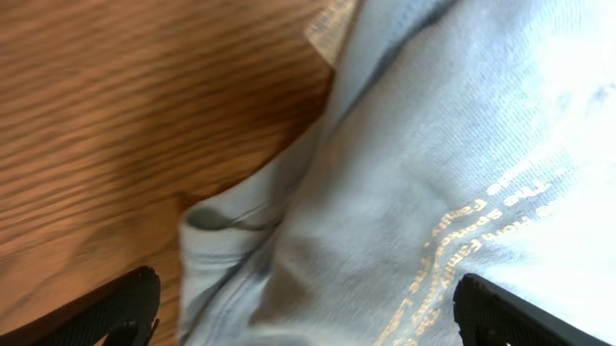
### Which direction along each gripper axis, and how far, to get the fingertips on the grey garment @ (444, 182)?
right 48 millimetres, then up 21 millimetres, then forward 27 millimetres

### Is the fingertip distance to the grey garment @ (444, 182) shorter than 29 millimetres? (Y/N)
N

